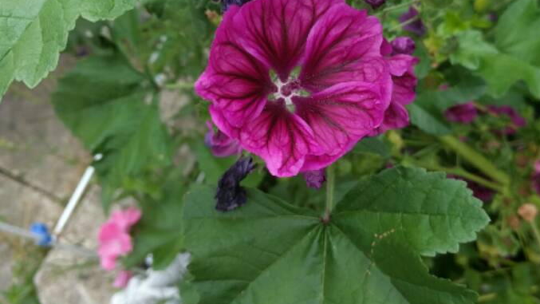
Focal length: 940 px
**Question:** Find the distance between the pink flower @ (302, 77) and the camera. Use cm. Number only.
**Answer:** 28.9

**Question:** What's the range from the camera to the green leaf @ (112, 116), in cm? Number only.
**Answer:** 42.3

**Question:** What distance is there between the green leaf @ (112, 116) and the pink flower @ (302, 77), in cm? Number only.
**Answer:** 15.9

